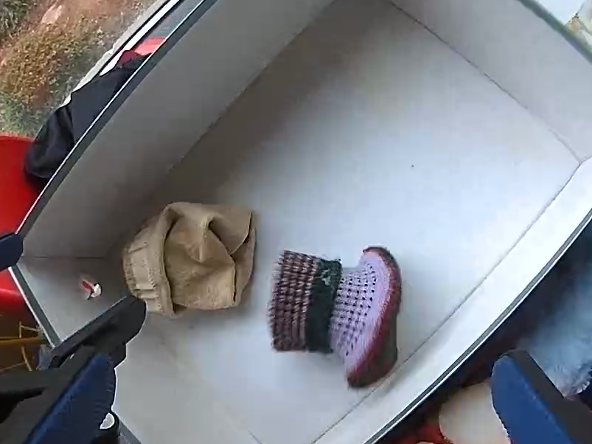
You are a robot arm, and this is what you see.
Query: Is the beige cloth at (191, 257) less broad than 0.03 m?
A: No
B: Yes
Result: A
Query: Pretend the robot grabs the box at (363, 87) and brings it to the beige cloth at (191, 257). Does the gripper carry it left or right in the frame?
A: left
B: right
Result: A
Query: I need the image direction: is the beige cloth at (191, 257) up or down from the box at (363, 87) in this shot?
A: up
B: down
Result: B
